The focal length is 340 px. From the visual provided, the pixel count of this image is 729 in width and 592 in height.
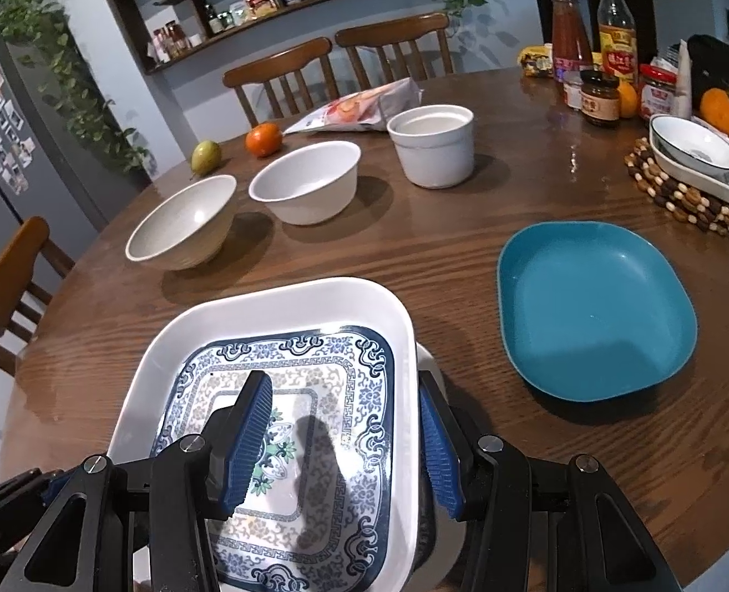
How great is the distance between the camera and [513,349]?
172 mm

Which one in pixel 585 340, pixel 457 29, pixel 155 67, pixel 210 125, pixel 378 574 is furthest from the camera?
pixel 210 125

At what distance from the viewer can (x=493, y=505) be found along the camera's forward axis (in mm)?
58

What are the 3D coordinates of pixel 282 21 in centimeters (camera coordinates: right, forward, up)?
(-30.9, 103.3, 111.7)

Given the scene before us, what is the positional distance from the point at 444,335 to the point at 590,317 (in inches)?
3.76

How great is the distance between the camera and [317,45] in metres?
0.982

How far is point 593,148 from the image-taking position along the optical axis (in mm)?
305

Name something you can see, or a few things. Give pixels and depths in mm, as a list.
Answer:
- teal plate [597, 310]: 179 mm
- straight-sided white cup [434, 146]: 271 mm

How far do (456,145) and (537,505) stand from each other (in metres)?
0.279

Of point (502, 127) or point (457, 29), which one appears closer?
point (502, 127)

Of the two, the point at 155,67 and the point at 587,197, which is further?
the point at 155,67

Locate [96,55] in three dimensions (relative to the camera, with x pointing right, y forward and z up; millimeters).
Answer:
(-1101, 821, 1015)

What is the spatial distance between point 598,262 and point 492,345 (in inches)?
4.03

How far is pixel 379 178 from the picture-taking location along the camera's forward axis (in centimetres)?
35.5

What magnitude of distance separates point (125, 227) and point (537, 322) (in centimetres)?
66.0

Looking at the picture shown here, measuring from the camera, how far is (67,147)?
0.839 m

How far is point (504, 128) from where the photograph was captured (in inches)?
14.90

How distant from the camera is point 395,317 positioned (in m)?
0.132
